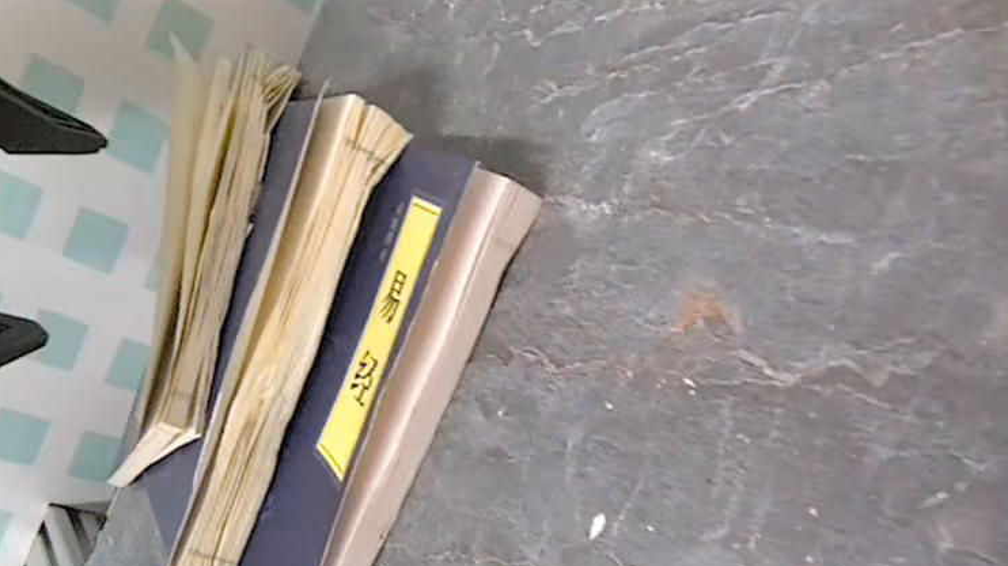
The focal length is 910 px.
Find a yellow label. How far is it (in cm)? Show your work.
Location: (344, 424)
Edge pixels: (329, 466), (429, 201)
Apparent size = sqrt((429 - 329)^2 + (466 - 201)^2) = 283 px
True size: about 9.3 cm
Depth = focal length * true size / apparent size = 910 * 9.3 / 283 = 29.9 cm
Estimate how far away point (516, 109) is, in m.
0.316
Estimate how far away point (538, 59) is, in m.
0.316
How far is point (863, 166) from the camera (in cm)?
21.2
